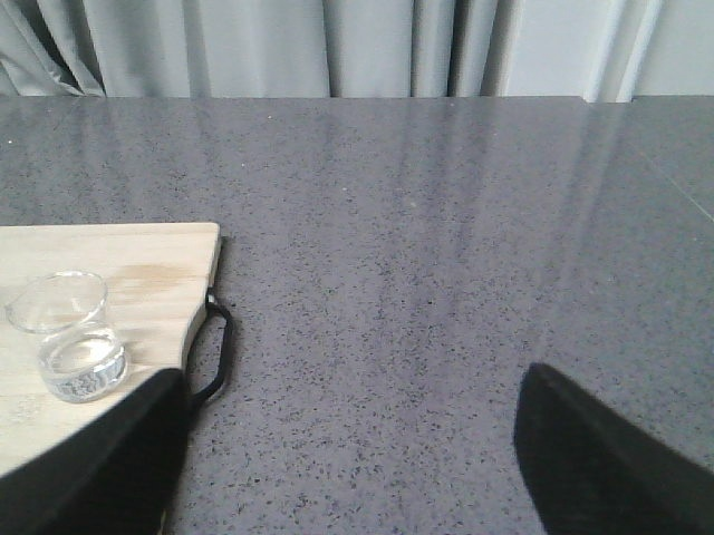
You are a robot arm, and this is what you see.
Given the spot at pixel [65, 165] and the spot at pixel [420, 495], the farther one from the lens is the spot at pixel [65, 165].
From the viewpoint, the spot at pixel [219, 136] is farther than the spot at pixel [677, 337] by approximately 24.7 centimetres.
distance from the spot at pixel [392, 222] to the spot at pixel [249, 333] is roughly 18.1 centimetres
Looking through the camera, the spot at pixel [401, 463] is about 30.5 centimetres away.
The spot at pixel [392, 222] has a depth from the camera of 50.2 centimetres.
The camera is separated from the spot at pixel [249, 333] by 38.3 centimetres.
